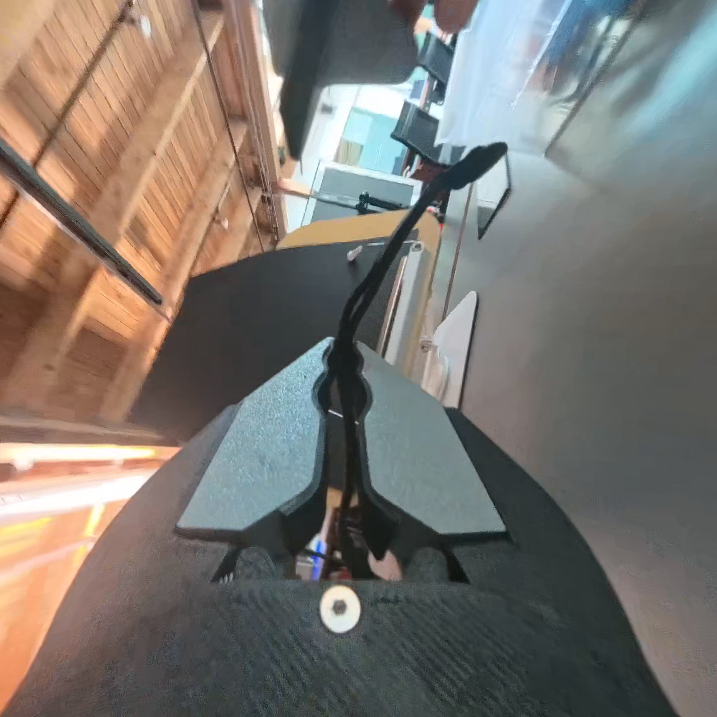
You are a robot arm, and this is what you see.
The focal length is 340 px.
Say whether the spot at x=693, y=94 sits closer to the lens than the spot at x=224, y=656 does. Yes or no?
no

Could you estimate how far the spot at x=474, y=189 is from the camera (mm)? Just the number.
584

The spot at x=100, y=117 vs the spot at x=606, y=563: is the first one farther from the camera? Yes or no?
yes

Camera distance of the spot at x=581, y=500 (mm)? Just the number.
169

Depth to the spot at x=57, y=299, please. Report lengths in mm. Just the number.
2764

How much is the distance from the spot at x=693, y=94 to the spot at x=606, y=563 (mm)? Just the number.
230

Give an estimate of the distance between the spot at x=224, y=656 and the spot at x=57, y=299. Report lengths in mm. Just the number.
3765

